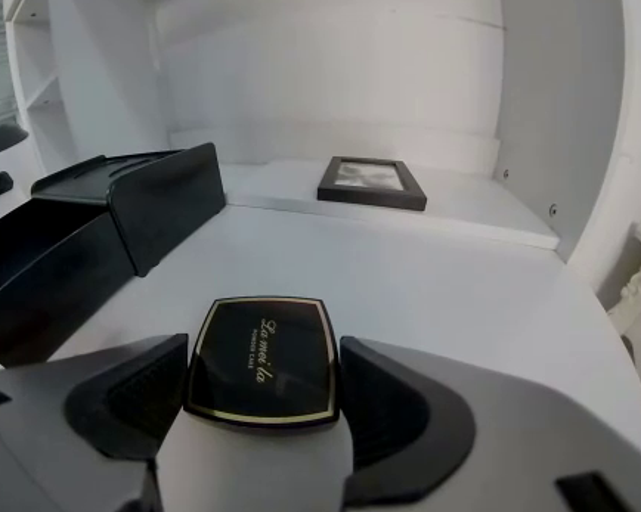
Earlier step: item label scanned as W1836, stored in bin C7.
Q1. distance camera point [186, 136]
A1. About 16.0 in

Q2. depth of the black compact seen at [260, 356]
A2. About 3.6 in

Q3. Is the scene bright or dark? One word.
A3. Bright

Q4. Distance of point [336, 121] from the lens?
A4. About 14.0 in

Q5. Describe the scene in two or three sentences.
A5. A two-fingered gripper holds a black case with gold trim above a white surface. A black box-like holder sits on the left, and a small dark-framed picture lies on a raised white ledge at the back. White panels surround the area.

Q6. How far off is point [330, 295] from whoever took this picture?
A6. About 6.0 in

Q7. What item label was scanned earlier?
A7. Label W1836

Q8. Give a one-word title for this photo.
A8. Grasp

